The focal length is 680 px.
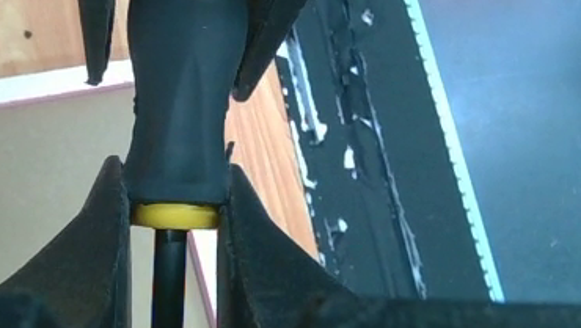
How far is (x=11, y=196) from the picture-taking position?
35.0 centimetres

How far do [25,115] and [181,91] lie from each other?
280mm

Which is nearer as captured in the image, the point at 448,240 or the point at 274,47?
the point at 274,47

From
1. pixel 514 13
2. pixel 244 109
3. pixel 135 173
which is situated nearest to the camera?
pixel 135 173

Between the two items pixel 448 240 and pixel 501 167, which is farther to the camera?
pixel 501 167

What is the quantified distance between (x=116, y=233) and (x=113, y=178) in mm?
29

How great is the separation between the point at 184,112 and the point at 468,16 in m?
0.460

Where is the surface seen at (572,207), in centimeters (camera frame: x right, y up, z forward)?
(20.3, -3.0, 53.8)

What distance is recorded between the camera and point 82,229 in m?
0.100

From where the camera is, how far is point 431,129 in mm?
493

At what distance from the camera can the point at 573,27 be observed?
0.588m

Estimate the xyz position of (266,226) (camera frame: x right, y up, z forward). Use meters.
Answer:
(-0.004, -0.009, 0.106)

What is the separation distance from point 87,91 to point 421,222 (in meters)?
0.235

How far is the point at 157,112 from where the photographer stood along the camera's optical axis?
0.116m

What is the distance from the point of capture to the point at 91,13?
0.121m

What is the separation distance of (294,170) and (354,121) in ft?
0.191

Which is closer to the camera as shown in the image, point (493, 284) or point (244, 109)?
point (244, 109)

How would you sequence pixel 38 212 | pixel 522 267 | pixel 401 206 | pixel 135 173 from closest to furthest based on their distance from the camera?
pixel 135 173 < pixel 38 212 < pixel 401 206 < pixel 522 267

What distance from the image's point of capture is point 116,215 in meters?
0.106

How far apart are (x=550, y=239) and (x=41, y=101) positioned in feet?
1.202

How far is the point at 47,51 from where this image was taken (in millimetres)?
380

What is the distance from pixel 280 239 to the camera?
0.333ft

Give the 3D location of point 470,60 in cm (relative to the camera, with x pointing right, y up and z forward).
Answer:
(13.2, 7.9, 52.7)
